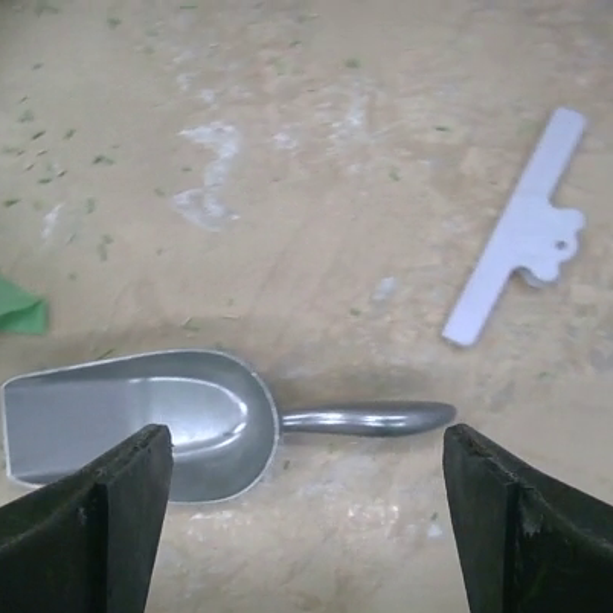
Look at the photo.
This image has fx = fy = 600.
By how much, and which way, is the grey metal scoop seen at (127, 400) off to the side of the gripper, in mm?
left by 100 mm
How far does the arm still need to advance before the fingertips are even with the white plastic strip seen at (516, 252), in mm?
189 mm
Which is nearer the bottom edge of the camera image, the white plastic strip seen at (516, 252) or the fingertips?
the fingertips
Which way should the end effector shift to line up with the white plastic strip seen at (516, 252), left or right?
right
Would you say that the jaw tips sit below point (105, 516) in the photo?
no
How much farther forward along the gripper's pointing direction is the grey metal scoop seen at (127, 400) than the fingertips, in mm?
113 mm
